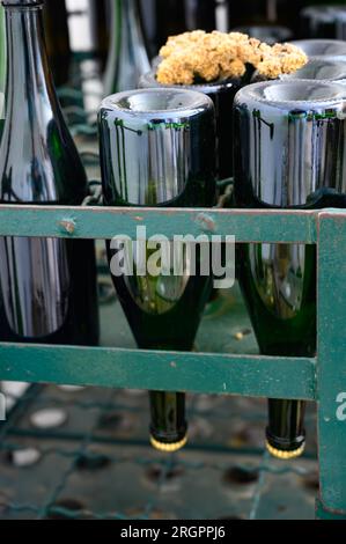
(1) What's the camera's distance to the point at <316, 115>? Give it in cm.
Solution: ~99.1cm
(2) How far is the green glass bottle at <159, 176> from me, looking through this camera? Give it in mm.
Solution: ~1025mm
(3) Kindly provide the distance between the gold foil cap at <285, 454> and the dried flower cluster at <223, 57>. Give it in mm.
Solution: ~353mm
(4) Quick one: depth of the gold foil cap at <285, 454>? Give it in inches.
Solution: ~45.2in
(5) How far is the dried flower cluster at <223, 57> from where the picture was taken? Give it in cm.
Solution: ~112.5cm
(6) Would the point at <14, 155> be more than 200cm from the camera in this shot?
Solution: no
